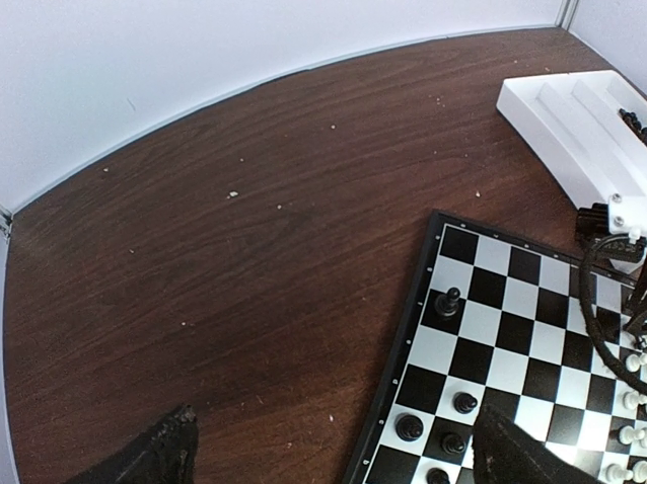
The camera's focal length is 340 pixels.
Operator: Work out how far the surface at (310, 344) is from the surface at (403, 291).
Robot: My estimate is 8.9 centimetres.
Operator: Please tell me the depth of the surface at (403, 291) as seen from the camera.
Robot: Approximately 28.1 centimetres.
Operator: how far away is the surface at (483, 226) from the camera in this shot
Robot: The depth is 28.5 centimetres.
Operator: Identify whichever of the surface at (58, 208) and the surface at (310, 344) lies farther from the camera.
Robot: The surface at (58, 208), it's more distant.
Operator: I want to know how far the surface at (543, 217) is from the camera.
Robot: Approximately 30.1 centimetres.
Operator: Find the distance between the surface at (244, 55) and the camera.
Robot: It's about 41.9 centimetres away.
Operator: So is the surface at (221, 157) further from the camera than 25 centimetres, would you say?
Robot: yes
